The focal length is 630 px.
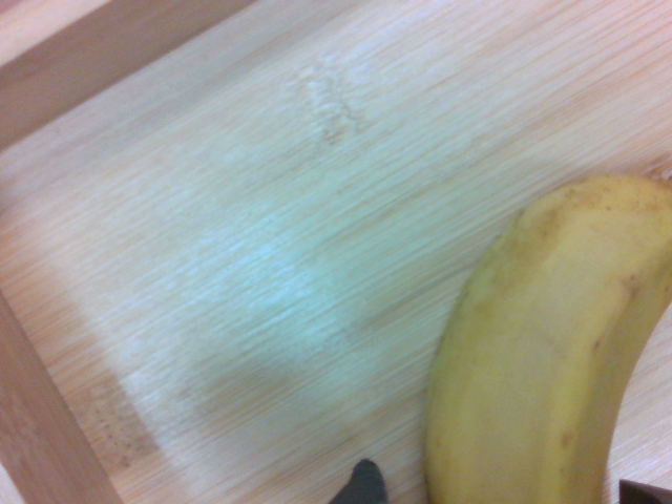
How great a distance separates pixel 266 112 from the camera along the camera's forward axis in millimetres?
186

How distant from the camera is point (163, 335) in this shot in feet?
0.611

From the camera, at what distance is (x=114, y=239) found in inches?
7.32

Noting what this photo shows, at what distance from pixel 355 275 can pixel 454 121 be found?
0.175 ft

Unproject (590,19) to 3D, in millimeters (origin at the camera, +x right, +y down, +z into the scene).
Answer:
(73, -66, 186)

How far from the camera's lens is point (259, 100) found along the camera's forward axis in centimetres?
18.6

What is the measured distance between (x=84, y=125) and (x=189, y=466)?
103 millimetres

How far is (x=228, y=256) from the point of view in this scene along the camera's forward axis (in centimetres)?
18.7

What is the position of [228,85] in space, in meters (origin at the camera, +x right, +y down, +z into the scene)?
(-0.032, -0.046, 0.185)

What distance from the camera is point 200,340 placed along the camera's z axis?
18.7cm

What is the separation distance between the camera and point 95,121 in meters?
0.185

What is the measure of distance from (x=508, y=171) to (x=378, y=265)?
4.6 cm

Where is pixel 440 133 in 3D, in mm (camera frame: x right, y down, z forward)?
(30, -33, 186)

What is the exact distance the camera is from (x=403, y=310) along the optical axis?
18.6 cm

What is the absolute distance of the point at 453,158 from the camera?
0.186m

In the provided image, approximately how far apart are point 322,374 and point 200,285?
0.044 meters

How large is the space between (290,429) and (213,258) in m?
0.055

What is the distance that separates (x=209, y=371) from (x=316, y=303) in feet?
0.121
